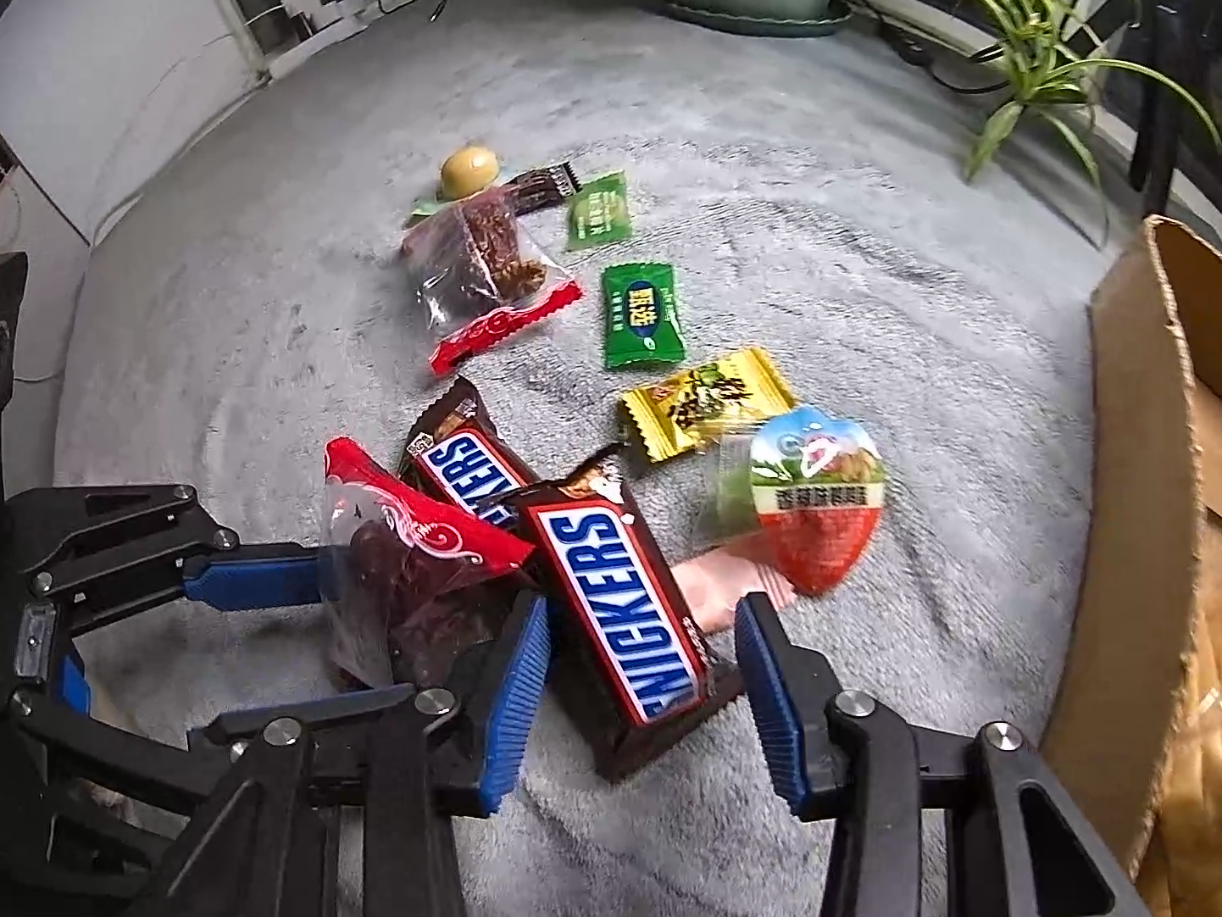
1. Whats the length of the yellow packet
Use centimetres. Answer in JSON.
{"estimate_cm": 5.3}
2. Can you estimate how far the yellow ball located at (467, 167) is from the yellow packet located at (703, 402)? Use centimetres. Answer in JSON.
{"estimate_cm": 16.1}
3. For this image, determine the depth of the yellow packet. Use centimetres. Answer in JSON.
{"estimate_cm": 15.2}
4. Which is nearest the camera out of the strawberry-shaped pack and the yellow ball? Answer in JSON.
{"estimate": "strawberry-shaped pack"}
